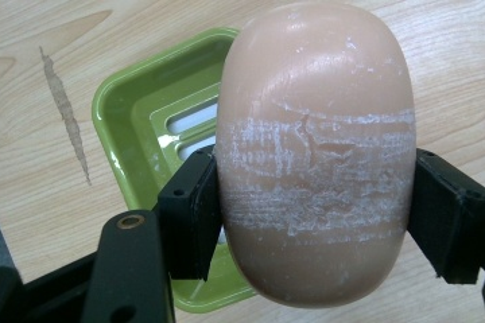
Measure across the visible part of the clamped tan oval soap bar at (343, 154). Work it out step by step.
Physical size: about 5.4 cm
Edges: (216, 154), (414, 154)
Size in the image = 414 - 216 = 198 px
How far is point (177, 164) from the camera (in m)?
0.173
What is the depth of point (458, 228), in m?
0.070
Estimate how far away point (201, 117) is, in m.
0.173
